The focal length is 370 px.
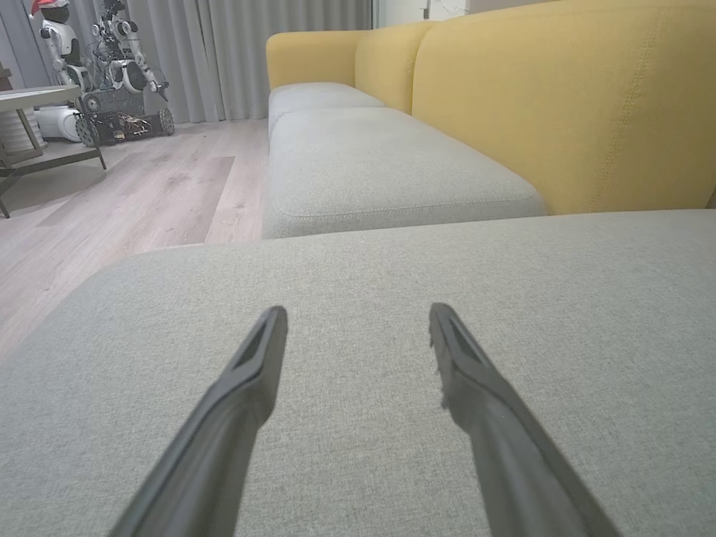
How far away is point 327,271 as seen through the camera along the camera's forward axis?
0.396 metres

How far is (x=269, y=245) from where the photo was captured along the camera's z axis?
0.481 metres

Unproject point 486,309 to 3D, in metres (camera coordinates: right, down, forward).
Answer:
(0.116, 0.037, 0.328)

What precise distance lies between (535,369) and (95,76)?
375.5 cm

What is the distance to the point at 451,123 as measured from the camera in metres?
1.216

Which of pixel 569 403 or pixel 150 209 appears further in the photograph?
pixel 150 209

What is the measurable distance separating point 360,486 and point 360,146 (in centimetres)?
81.6

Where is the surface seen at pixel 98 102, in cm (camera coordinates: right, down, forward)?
(-190.8, -122.2, 264.7)

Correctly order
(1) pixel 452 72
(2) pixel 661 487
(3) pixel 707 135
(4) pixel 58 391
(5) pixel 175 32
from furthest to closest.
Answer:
(5) pixel 175 32
(1) pixel 452 72
(3) pixel 707 135
(4) pixel 58 391
(2) pixel 661 487

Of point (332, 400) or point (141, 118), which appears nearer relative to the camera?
point (332, 400)

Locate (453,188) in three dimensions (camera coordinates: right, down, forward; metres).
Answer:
(0.185, -0.155, 0.710)

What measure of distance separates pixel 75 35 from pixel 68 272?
2.796 meters

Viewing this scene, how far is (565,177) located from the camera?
2.417 ft

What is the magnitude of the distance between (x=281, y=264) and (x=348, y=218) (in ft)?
0.856

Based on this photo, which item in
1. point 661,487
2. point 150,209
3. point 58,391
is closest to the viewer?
point 661,487

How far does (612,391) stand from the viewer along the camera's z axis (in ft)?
0.824

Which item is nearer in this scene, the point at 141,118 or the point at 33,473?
the point at 33,473

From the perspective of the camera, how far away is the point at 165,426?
0.786 feet

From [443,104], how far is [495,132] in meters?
0.388

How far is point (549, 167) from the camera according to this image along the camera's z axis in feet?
2.530

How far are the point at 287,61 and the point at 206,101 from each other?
1.143 m

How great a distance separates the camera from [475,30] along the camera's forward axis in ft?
3.553

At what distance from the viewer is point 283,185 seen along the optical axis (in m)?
0.758
